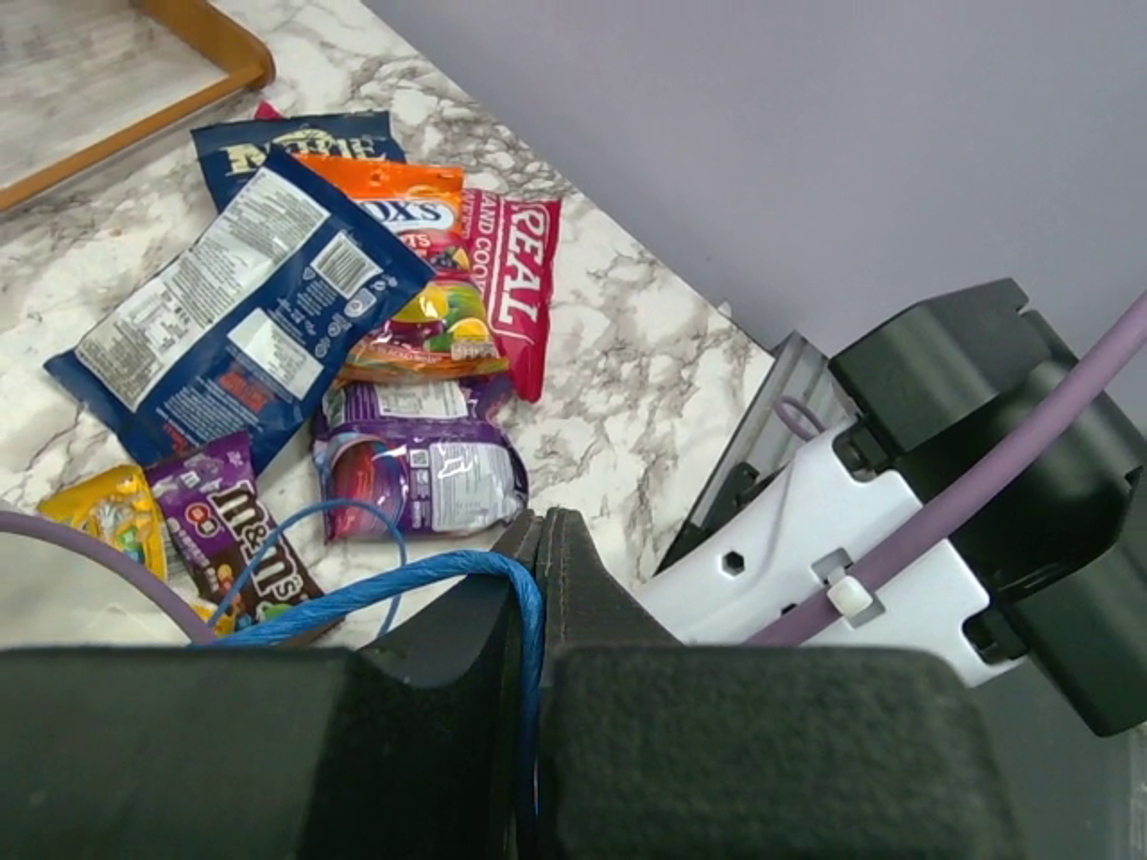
Would a person facing the camera see the orange packet near (x=436, y=339) to the right of the yellow packet near (x=113, y=506)? Answer: no
To drag the yellow packet near (x=113, y=506) away from the centre of the photo, which way should it be pulled, left or right? Answer: left
If you spun the picture half a turn, which of the yellow packet near (x=113, y=506) or the orange packet near (x=436, y=339) would sit higher in the frame? Answer: the yellow packet
